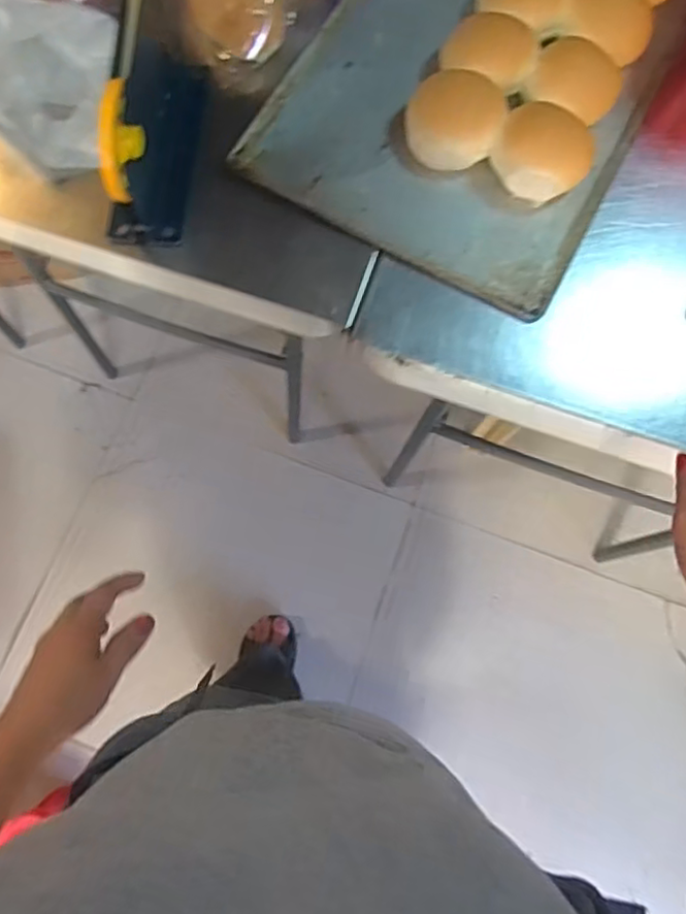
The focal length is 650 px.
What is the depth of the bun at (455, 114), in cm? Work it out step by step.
Opposite edges: (404, 115), (508, 115)
True span ≈ 9.8 cm
Apparent span = 508 - 404 = 104 px
Depth = focal length × true span / apparent span = 650 × 9.8 / 104 = 61.3 cm
